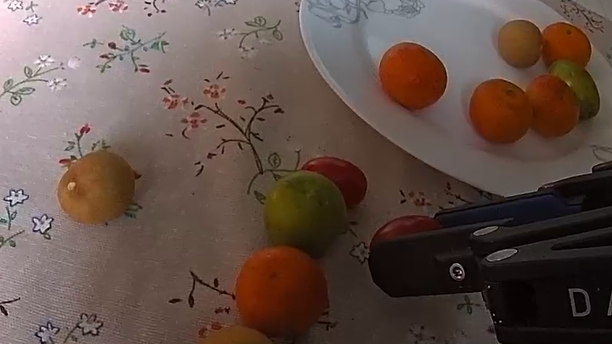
(1) Imagine a barrier running down the left edge of the frame. Which would be nearer to it sideways, the red tomato at (348, 179) or the dull yellow-brown fruit at (96, 189)?
Solution: The dull yellow-brown fruit.
(2) If the red tomato at (348, 179) were turned to face toward the dull yellow-brown fruit at (96, 189), which way would it face in the image, right or left?
Solution: Left.
